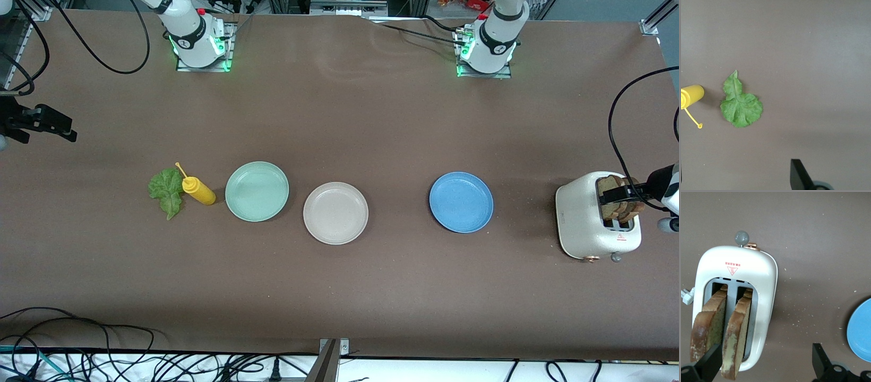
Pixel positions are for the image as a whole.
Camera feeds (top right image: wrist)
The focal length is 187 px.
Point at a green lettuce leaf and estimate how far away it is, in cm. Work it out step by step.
Location: (740, 105)
Edges: (723, 84), (752, 123)
Apparent span = sqrt((752 - 723)^2 + (123 - 84)^2) = 49 px
Real span ≈ 14.6 cm
Distance from the camera = focal length * real span / apparent span = 187 * 14.6 / 49 = 55.7 cm
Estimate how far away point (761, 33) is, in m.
0.534
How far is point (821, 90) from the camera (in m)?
0.557
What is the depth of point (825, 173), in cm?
60.0
